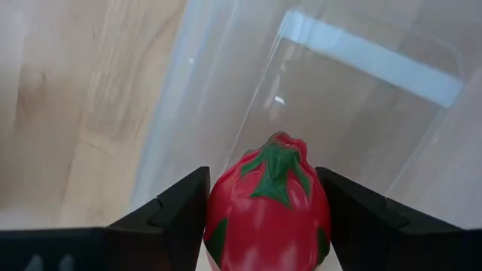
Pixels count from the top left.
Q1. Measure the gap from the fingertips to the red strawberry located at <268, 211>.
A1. About 0.037 m

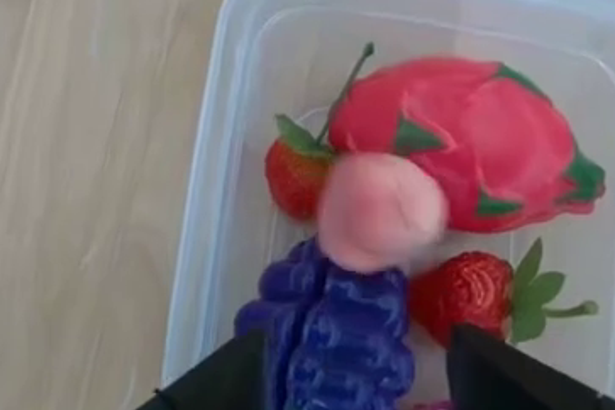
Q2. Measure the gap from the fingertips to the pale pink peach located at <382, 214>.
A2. About 0.036 m

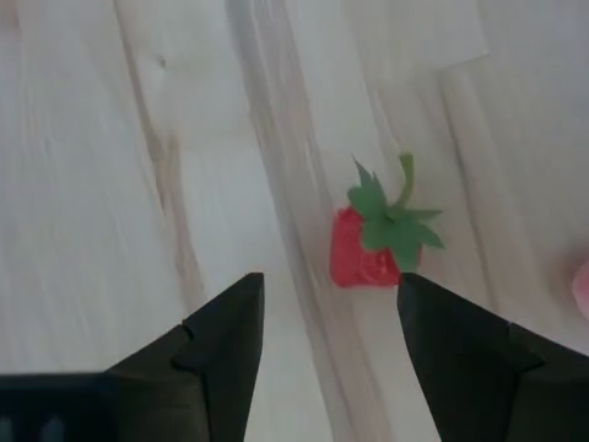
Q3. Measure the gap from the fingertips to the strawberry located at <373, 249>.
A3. About 0.033 m

